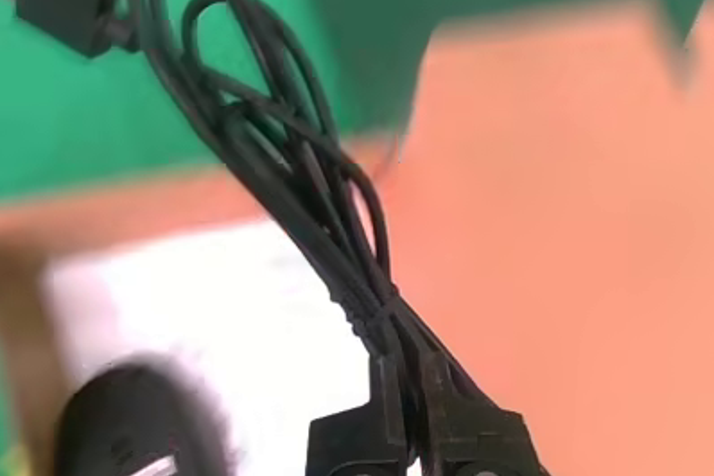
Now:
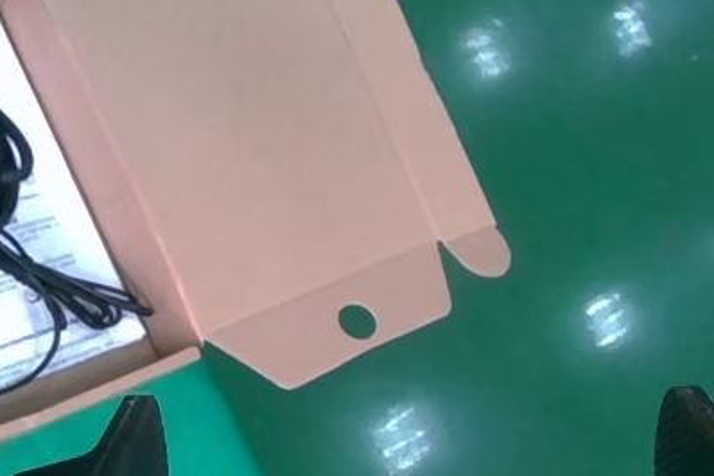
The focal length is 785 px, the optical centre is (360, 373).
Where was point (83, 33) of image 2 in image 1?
[479, 259]
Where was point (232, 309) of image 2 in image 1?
out of view
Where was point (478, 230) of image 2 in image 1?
out of view
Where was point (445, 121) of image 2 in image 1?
out of view
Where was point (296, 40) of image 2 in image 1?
out of view
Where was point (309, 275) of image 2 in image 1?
out of view
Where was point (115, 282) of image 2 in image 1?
out of view
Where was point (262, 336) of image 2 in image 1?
out of view
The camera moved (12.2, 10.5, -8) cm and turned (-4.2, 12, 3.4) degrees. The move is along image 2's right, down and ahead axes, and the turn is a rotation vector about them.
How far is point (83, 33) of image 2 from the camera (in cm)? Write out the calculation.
Match in image 1: (479, 259)
Lens distortion: small
Without the rotation = (479, 259) rotated by (4.2, -12, -3.4) degrees = (305, 199)
Parallax in x = 305 − 83 = 222 px
Pixels from centre = 305 − 360 = -55 px
Depth = (focal length × move right − pixels from centre × move ahead) / parallax = (785 × 12.2 − (-55) × (-8)) / 222 = (9577 − 440) / 222 = 9137 / 222 = 41.2 cm
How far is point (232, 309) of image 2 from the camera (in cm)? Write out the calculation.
Match in image 1: out of view, so can't triangulate
Estimated depth ≈ 42.3 cm
